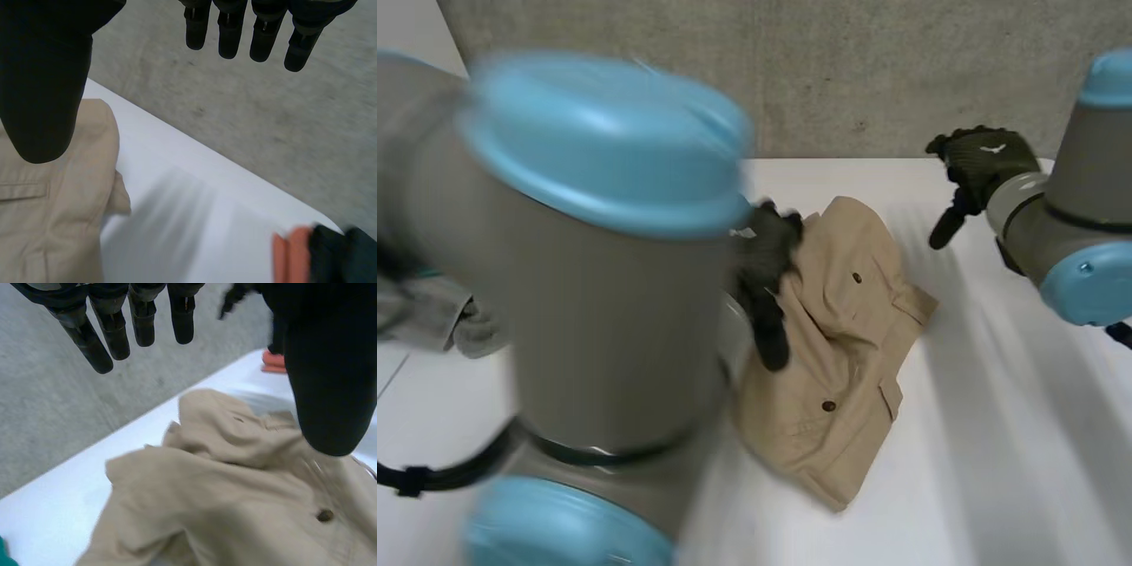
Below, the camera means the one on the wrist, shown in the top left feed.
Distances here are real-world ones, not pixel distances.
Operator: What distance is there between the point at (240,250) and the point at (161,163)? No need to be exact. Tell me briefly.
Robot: Looks like 201 millimetres.
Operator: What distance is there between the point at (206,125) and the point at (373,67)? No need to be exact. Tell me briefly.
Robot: Looks like 368 millimetres.
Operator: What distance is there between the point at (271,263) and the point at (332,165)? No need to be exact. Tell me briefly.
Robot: Looks like 320 millimetres.
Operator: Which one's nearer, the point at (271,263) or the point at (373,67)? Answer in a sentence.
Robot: That's the point at (271,263).
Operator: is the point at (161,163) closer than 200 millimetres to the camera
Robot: Nope
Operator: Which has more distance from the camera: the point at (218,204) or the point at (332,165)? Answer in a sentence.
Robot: The point at (332,165) lies farther out.
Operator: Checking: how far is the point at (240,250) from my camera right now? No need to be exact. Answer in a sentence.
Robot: Its depth is about 333 millimetres.
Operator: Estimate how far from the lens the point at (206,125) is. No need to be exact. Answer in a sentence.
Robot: Its depth is about 606 millimetres.
